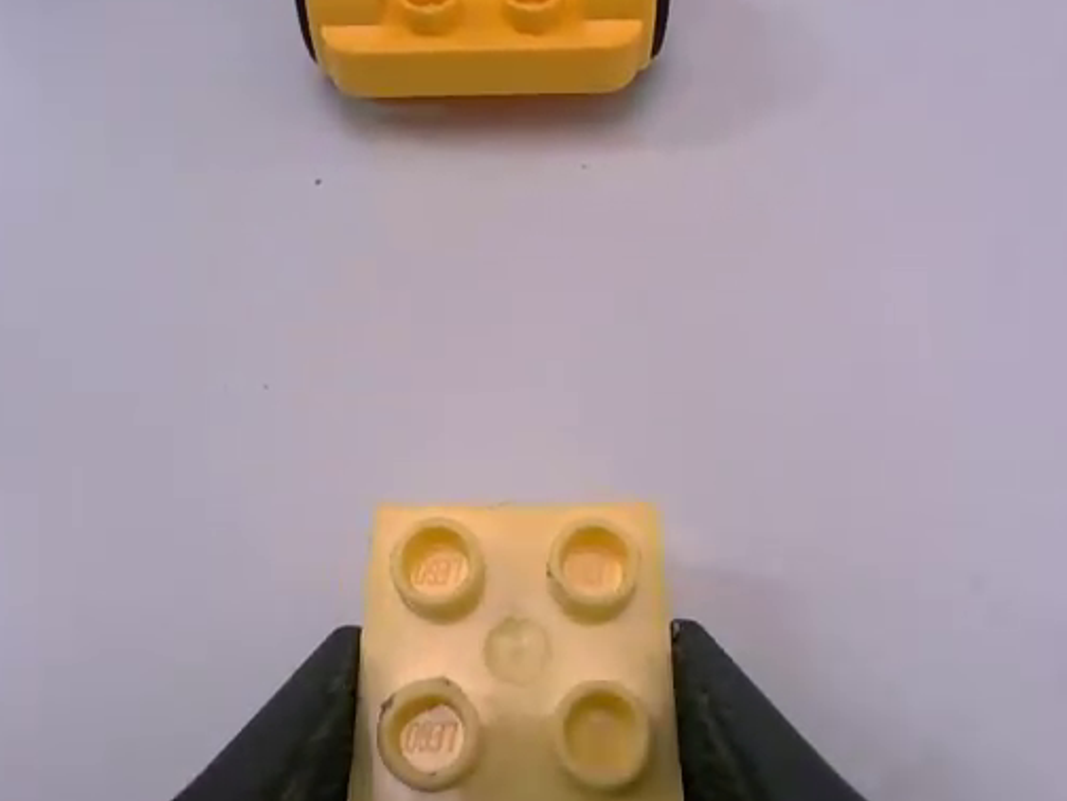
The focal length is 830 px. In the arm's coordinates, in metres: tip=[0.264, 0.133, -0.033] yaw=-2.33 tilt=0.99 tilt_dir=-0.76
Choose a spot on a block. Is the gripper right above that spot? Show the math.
Block: pixel (517, 698)
Spot straight below the gripper: (521, 672)
Gap right in the image ≈ 0.000 m
Gap up in the image ≈ -0.004 m
Image right, in the arm's axes = (cos(yaw), sin(yaw)) = (cos(-2.33), sin(-2.33)) = (-0.688, -0.725)
Image up, in the arm's axes = (-sin(yaw), cos(yaw)) = (0.725, -0.688)
Move = gap right × image right + gap up × image up = 0.000 × (-0.688, -0.725) + (-0.004) × (0.725, -0.688) = (-0.003, 0.003) m
New position = tip + move = (0.264, 0.133) + (-0.003, 0.003) = (0.261, 0.136) m
Distance to move = √((-0.003)² + 0.003²) = 0.004 m
Lined up (within 0.02 m)? 0.004 < 0.02, so yes
